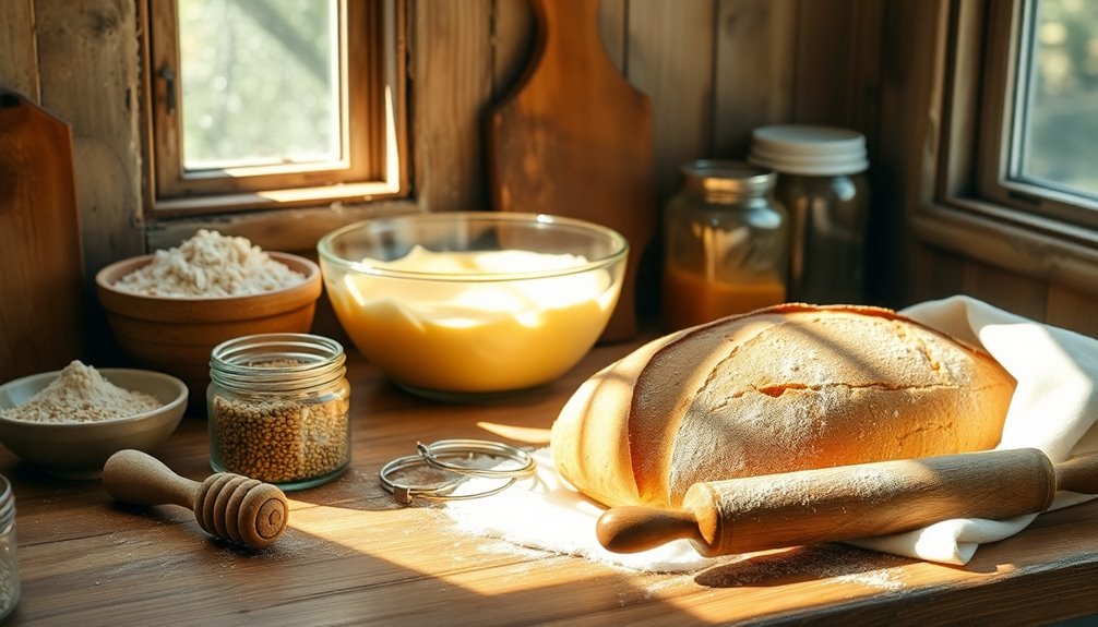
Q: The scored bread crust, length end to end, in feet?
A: ~1.0 feet
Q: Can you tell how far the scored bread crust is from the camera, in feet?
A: ~4.3 feet
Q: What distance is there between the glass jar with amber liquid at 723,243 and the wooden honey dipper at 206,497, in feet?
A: ~1.8 feet
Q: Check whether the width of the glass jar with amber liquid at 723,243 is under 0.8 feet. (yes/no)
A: Yes
